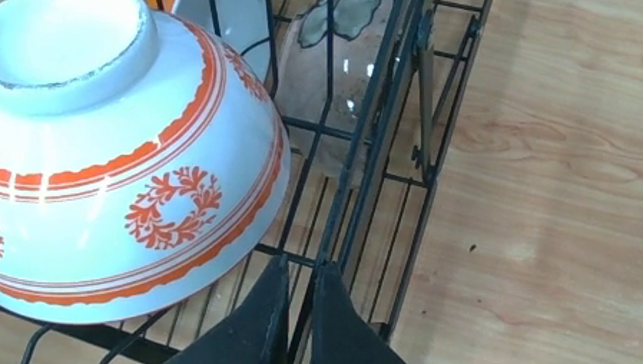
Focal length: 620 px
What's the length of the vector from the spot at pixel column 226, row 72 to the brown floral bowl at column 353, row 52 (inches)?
5.4 in

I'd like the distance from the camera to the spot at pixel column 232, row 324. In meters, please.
0.101 m

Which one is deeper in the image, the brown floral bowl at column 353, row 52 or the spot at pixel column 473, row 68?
the spot at pixel column 473, row 68

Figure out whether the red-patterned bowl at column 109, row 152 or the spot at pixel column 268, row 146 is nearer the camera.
the red-patterned bowl at column 109, row 152

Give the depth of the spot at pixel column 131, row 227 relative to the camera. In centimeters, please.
16.4 cm

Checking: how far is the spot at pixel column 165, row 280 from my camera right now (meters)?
0.174 m

